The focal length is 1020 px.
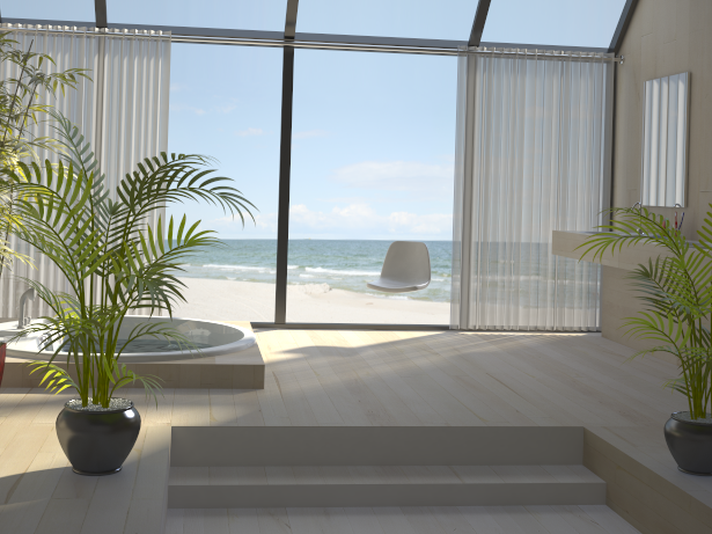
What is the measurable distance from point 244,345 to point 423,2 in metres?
12.9

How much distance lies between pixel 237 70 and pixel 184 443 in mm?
13631

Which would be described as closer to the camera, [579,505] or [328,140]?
[579,505]

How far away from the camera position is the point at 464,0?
17.5 m

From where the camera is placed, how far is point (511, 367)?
6193 millimetres

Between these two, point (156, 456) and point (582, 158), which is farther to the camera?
point (582, 158)

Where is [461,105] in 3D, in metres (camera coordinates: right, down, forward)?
(0.77, -1.18, 7.44)

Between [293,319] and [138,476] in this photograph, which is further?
[293,319]

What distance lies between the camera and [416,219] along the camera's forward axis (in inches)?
701

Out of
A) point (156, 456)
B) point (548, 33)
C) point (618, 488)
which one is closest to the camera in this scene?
point (156, 456)

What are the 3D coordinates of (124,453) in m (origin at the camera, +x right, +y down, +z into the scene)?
(-0.82, 0.66, 3.69)

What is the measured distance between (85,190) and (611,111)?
5.04 m

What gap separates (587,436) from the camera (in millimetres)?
4666

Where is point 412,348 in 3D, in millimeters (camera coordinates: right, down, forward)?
(371, 526, 6814)

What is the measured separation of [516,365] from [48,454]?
318 centimetres

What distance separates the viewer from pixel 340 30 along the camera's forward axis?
57.5 feet

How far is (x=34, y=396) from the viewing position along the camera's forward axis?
4918 mm

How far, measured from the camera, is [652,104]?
23.1 ft

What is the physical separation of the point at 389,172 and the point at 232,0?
4.01 meters

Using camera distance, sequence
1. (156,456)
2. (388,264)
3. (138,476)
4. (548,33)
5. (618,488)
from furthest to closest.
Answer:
(548,33), (388,264), (618,488), (156,456), (138,476)

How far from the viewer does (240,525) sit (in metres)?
4.03

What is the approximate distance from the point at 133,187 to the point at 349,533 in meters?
1.54

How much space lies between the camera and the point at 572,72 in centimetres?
758
